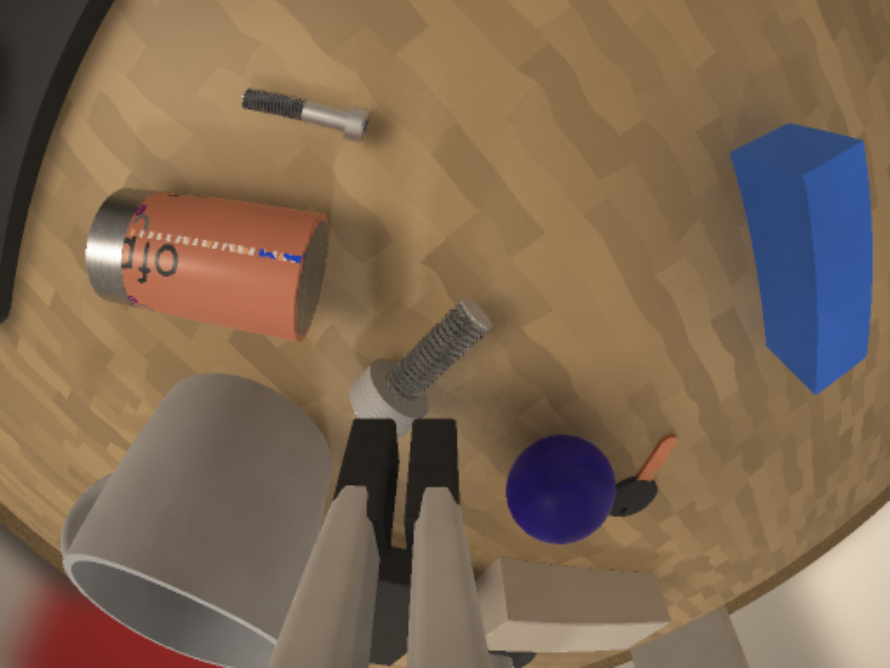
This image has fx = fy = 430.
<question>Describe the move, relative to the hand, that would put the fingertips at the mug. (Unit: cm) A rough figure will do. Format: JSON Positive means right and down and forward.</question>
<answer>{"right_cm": -5, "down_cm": 1, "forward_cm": -2}</answer>
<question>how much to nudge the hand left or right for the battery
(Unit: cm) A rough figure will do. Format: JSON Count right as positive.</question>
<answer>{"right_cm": -4}</answer>
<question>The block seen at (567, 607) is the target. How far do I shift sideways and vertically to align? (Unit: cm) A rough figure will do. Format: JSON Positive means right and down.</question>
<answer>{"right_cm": 7, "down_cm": 13}</answer>
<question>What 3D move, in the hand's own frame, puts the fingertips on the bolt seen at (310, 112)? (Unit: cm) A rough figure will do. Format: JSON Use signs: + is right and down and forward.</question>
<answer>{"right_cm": -2, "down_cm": -8, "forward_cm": 2}</answer>
